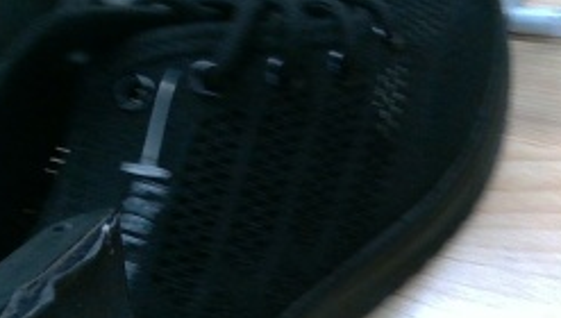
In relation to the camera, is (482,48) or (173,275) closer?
(173,275)

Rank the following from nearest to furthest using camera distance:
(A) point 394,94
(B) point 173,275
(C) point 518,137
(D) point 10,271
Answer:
(D) point 10,271
(B) point 173,275
(A) point 394,94
(C) point 518,137

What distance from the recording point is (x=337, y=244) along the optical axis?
14.5 centimetres

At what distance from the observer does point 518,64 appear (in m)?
0.214

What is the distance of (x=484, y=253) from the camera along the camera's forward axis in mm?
166

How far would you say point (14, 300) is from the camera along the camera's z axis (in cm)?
6.3

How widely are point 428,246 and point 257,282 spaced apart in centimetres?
6.6

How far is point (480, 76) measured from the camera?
0.171m

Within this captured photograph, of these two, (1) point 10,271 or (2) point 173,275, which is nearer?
(1) point 10,271

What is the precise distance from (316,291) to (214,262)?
32 millimetres

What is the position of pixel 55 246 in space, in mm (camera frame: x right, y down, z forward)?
(-35, 14, 78)

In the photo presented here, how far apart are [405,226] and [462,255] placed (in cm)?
3.1

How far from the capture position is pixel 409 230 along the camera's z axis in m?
0.155

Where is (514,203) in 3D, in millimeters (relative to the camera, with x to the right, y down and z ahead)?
(85, 16, 174)

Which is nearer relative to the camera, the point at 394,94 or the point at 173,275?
the point at 173,275

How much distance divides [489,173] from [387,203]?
0.179ft

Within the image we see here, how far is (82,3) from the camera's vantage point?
354mm

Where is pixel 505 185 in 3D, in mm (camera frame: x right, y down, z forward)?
(84, 10, 180)

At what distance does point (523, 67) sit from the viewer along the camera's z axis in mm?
212

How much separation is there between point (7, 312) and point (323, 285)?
0.313 feet

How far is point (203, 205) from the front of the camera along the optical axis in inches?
5.33

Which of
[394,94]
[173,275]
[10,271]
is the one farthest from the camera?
[394,94]

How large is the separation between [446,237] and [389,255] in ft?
0.099
